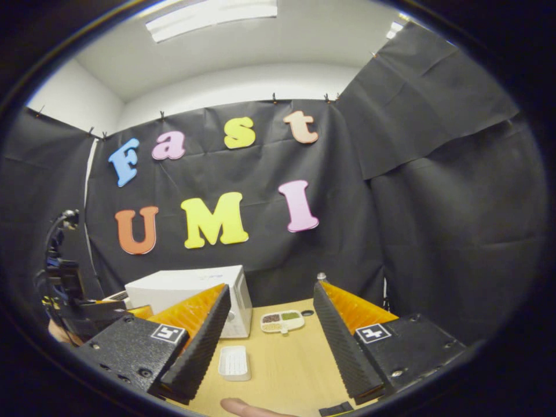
In the real scene, pixel x=178, y=138 and pixel x=248, y=124 are separated by 45.8 cm, point to point.
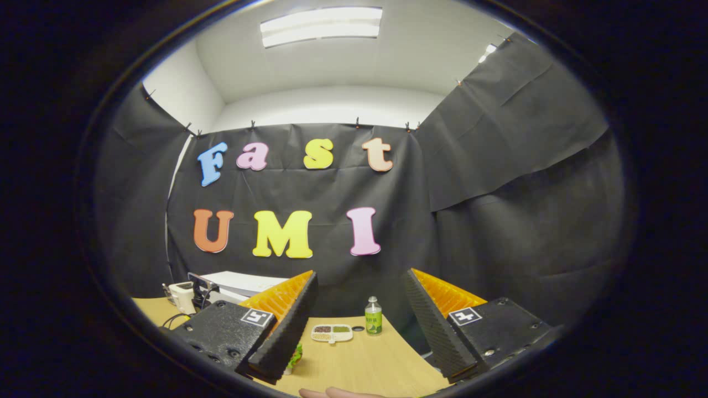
In the real scene, pixel x=458, y=174 and pixel x=309, y=115 are separated by 124.2 cm, point to point.
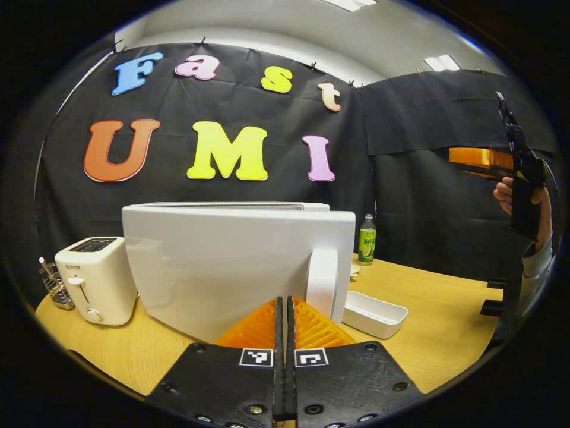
In the real scene, pixel x=361, y=150 and pixel x=148, y=243 are separated by 119.6 cm, point to point.
